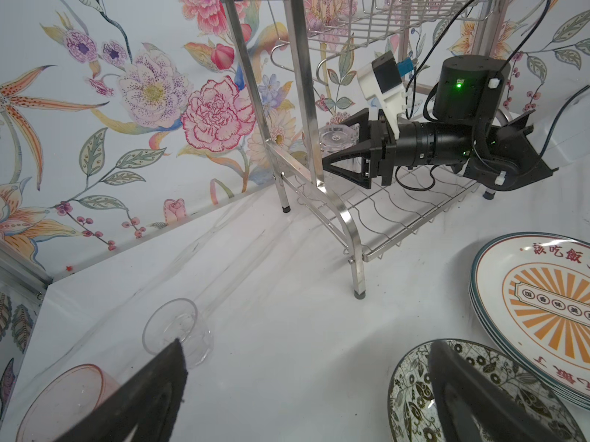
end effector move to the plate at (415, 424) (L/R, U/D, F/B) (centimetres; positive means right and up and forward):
[9.3, -15.6, 5.1]
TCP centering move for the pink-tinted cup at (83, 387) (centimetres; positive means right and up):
[-23.8, -18.7]
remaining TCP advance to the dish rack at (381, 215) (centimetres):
35.3
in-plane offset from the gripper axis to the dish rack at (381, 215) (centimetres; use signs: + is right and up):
[14.4, -12.3]
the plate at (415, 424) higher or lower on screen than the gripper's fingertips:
lower
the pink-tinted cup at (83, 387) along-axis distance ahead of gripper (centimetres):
10.2
